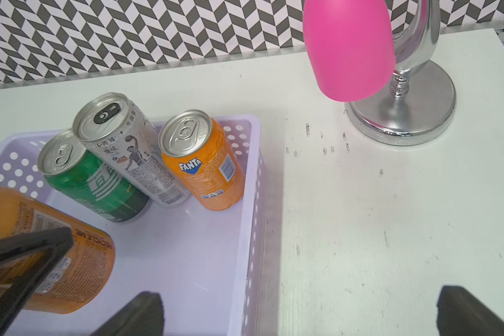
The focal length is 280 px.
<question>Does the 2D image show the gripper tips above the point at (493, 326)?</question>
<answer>yes</answer>
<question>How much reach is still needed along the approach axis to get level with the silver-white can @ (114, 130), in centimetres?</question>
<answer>17.0 centimetres</answer>
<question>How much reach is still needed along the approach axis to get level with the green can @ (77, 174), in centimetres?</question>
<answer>17.2 centimetres</answer>
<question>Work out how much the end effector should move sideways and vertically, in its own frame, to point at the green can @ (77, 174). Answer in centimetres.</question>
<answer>left: 20.6 centimetres / down: 7.0 centimetres</answer>
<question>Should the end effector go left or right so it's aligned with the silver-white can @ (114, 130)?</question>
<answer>left</answer>
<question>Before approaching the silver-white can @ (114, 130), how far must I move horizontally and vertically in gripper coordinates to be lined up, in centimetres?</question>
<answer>left: 15.6 centimetres / down: 2.4 centimetres</answer>
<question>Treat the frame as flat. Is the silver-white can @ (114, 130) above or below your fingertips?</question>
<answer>above</answer>
